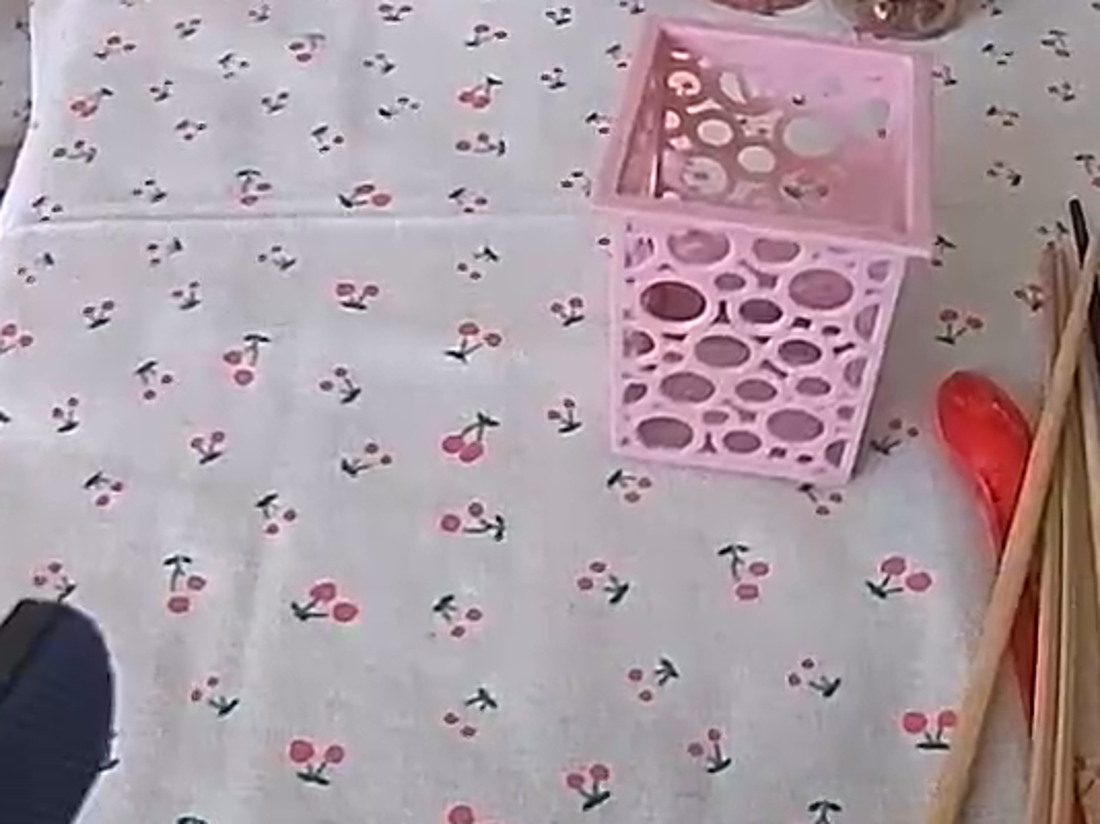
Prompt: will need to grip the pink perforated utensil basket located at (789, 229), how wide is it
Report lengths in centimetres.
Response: 6.8 cm

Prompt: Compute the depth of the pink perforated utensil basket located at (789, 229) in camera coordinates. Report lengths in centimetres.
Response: 27.5 cm

